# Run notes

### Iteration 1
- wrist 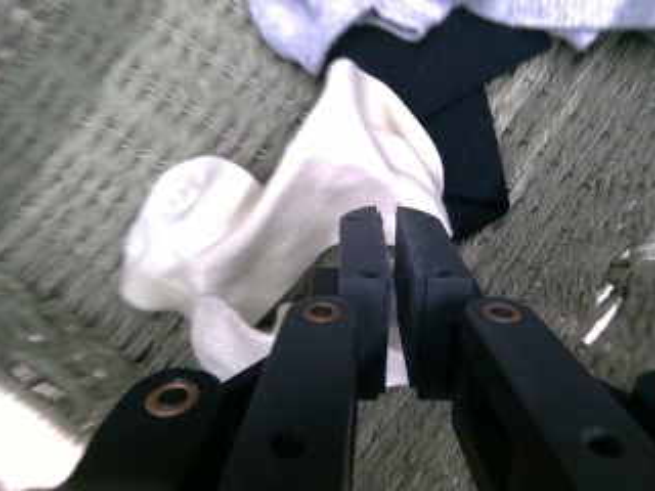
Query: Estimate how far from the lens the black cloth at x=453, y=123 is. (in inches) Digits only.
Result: 7
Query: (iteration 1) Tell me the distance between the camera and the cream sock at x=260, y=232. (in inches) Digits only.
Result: 6

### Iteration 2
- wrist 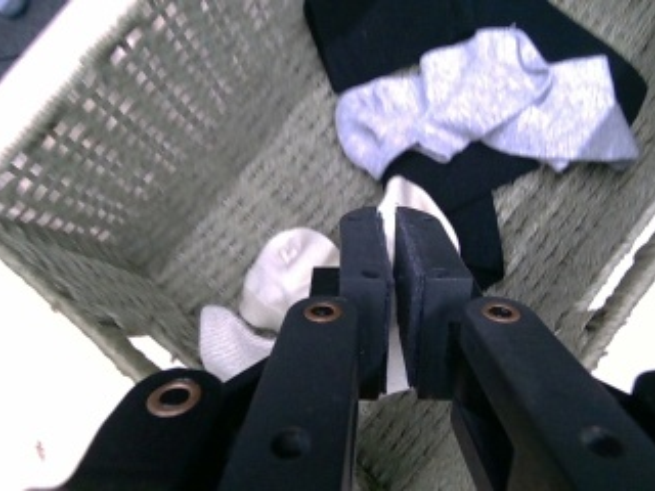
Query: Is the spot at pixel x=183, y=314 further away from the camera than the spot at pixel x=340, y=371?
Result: Yes
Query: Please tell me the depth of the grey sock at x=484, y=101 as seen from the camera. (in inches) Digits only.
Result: 11
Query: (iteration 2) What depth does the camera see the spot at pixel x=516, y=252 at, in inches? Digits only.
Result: 11
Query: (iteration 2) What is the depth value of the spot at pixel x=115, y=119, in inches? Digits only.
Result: 10
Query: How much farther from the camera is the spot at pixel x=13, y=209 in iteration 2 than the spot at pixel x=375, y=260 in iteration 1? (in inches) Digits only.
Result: 6
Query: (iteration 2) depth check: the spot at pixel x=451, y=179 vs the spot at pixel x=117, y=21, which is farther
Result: spot at pixel x=451, y=179
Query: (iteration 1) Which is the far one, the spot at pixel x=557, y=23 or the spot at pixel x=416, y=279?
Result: spot at pixel x=557, y=23
